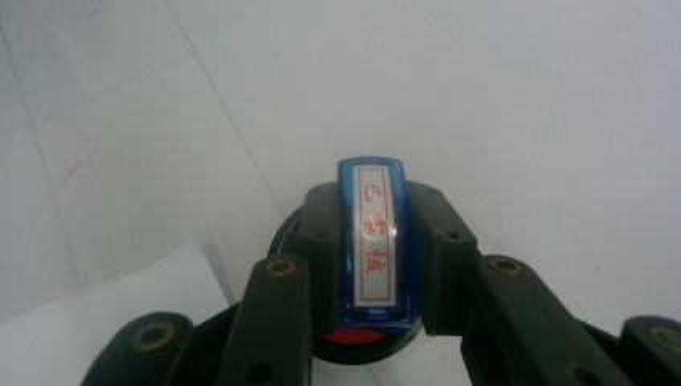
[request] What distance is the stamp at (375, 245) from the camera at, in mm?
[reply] 85 millimetres
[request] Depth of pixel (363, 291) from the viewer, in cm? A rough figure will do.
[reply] 8 centimetres
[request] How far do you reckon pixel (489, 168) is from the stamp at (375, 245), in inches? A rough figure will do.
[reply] 4 inches
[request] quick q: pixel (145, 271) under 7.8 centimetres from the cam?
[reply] no
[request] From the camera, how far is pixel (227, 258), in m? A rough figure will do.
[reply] 0.15 metres
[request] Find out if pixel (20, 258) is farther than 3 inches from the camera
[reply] yes
